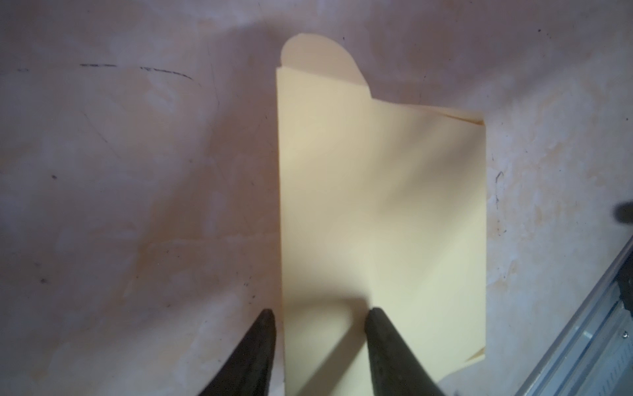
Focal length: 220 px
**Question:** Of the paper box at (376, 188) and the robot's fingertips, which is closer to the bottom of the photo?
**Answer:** The robot's fingertips.

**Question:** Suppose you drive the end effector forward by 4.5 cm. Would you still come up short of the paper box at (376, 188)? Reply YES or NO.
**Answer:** NO.

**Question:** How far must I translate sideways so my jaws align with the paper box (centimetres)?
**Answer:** 2.5 to the right

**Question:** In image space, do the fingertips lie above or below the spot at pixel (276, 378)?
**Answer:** Above.

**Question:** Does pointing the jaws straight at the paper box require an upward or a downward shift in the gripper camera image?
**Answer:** up

